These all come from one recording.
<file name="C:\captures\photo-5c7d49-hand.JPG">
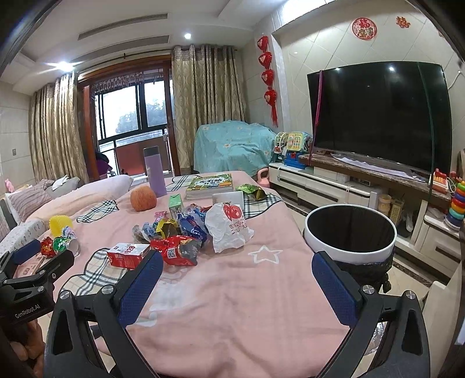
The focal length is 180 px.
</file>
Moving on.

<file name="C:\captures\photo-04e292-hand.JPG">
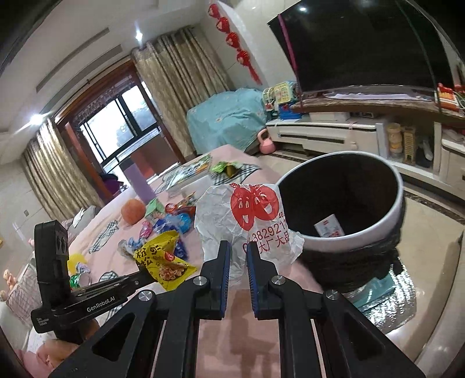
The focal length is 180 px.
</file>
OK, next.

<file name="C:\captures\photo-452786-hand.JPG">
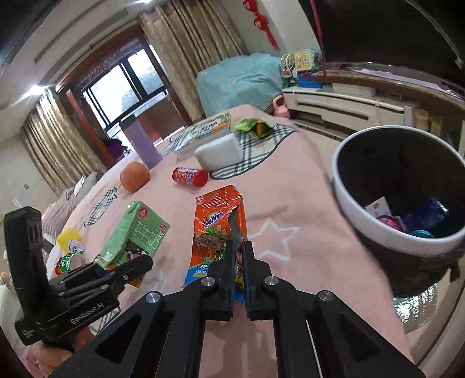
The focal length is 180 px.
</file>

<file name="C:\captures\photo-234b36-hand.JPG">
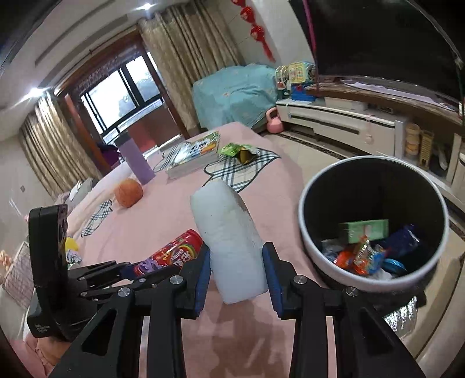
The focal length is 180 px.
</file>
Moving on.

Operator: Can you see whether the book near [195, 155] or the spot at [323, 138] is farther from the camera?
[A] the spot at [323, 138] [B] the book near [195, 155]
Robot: A
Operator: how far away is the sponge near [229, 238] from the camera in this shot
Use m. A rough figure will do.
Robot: 0.1 m
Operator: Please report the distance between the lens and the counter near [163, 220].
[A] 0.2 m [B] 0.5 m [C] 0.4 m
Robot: C
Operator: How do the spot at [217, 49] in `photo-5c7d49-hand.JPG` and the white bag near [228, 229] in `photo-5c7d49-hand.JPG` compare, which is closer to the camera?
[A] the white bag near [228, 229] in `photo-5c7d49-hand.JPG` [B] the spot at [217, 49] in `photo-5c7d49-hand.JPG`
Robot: A
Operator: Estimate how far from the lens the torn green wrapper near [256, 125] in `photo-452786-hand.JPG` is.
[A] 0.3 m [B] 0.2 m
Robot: A
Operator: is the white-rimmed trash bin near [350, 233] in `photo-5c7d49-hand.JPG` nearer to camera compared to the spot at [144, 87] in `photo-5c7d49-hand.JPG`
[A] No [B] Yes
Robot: B
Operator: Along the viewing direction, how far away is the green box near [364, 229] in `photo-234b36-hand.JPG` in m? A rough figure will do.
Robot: 0.2 m
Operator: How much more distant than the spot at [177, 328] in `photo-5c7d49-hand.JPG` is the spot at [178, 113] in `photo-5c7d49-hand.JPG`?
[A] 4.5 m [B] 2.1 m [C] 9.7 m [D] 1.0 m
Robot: B
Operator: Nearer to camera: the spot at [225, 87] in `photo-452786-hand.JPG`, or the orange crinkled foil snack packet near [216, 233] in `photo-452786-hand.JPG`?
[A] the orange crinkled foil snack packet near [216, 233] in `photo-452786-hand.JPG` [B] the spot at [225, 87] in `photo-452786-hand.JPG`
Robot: A
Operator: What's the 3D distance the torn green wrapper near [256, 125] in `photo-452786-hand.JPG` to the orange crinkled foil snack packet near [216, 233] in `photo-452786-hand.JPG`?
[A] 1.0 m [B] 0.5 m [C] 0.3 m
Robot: C
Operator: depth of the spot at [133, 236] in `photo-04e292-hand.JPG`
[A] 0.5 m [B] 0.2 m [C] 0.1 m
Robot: A
